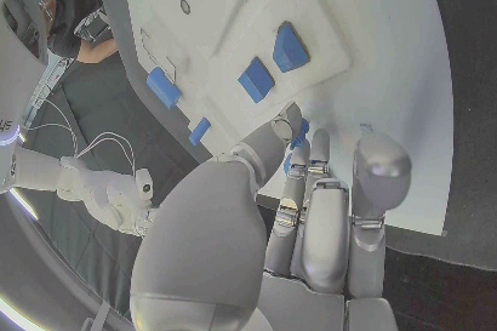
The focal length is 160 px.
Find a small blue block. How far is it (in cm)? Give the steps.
Pixel: (257, 81)
Edge pixels: (245, 88), (267, 72)
Apparent span = sqrt((267 - 245)^2 + (88 - 72)^2) = 27 px
True span: about 1.9 cm
Distance = focal length * true span / apparent span = 160 * 1.9 / 27 = 11.3 cm
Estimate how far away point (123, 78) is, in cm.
97.8
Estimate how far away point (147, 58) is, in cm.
24.2
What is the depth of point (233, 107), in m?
0.195
